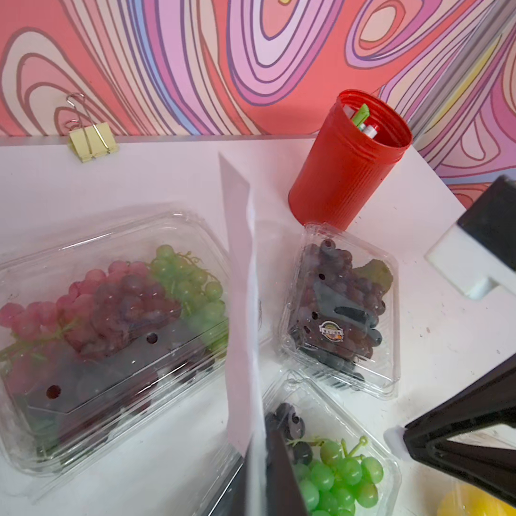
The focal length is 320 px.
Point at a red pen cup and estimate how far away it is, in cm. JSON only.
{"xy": [348, 163], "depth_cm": 39.1}
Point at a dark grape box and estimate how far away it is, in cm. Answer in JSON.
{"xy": [339, 328], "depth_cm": 31.0}
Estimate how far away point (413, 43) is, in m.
0.588
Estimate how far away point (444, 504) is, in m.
0.315
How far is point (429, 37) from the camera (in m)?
0.595
